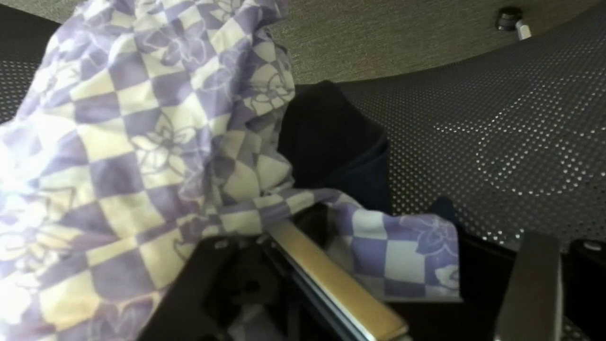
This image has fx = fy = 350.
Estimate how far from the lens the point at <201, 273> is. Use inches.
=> approx. 3.9in
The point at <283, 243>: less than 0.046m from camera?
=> no
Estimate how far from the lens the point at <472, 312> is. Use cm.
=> approx. 8.9cm
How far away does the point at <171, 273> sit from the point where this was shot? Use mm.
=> approx. 111mm
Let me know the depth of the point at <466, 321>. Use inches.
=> approx. 3.3in
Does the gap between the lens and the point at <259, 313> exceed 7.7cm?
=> yes
